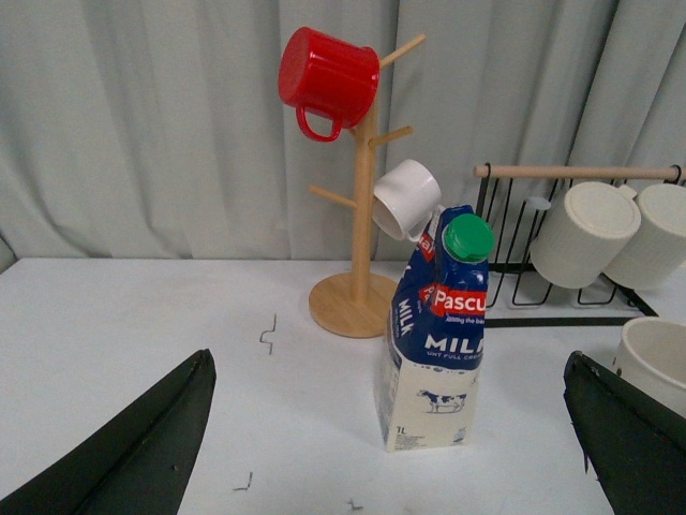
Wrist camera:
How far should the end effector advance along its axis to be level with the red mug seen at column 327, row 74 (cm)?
30.8
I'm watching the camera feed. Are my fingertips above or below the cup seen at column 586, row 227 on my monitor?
below
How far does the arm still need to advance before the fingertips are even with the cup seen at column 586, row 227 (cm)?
30.0
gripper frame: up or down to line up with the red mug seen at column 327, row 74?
up
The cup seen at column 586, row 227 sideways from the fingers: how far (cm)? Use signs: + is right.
23.0
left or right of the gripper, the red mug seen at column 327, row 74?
left
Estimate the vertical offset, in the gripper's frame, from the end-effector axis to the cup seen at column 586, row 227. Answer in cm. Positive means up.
-10.8
